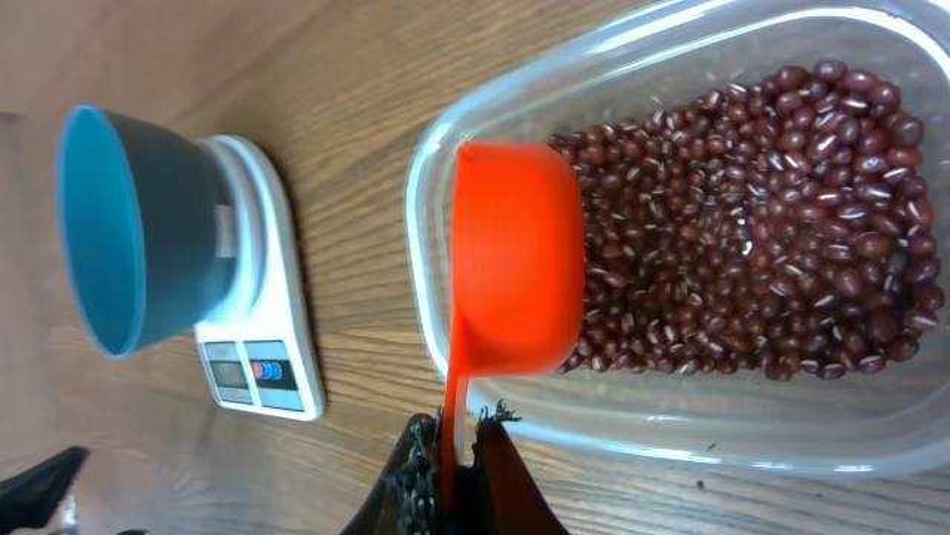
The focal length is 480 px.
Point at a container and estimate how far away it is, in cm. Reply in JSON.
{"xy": [858, 425], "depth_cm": 10.7}
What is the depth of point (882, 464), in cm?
10.2
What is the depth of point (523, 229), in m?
0.09
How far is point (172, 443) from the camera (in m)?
0.55
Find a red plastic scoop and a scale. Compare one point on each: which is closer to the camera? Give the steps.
Red plastic scoop: pixel (515, 207), depth ≈ 8.9 cm
Scale: pixel (253, 335), depth ≈ 36.3 cm
Compare the depths: 8.9 < 36.3
Closer: red plastic scoop
